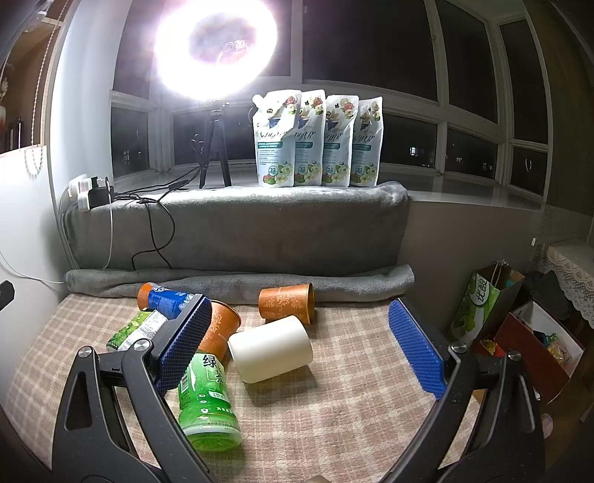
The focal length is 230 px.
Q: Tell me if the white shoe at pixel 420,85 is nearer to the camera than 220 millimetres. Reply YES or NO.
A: There isn't a white shoe in this view.
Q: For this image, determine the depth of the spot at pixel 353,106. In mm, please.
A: 454 millimetres
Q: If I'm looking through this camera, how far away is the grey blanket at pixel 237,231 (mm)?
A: 409 millimetres
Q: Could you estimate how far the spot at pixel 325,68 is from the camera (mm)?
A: 948 millimetres
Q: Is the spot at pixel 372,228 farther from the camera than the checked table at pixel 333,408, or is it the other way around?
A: The spot at pixel 372,228
